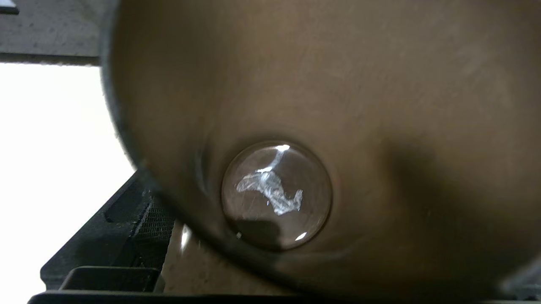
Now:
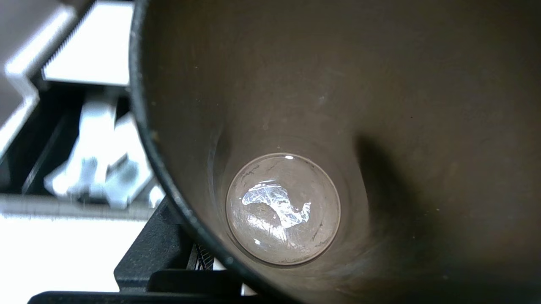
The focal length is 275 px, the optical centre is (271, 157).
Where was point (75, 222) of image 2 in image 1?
out of view
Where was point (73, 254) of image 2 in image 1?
out of view
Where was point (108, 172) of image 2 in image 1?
out of view
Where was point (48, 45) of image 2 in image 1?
out of view
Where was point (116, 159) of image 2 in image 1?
out of view
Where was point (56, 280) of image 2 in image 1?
out of view
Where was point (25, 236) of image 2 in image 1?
out of view
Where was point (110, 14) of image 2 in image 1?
out of view
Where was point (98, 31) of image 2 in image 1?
out of view
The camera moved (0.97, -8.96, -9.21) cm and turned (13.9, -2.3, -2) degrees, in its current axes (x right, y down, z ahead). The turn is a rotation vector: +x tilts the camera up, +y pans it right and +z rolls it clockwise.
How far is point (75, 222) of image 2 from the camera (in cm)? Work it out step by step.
Match in image 1: out of view, so can't triangulate
Estimated depth: about 26.2 cm
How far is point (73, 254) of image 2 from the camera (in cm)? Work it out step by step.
Match in image 1: out of view, so can't triangulate
Estimated depth: about 24.7 cm
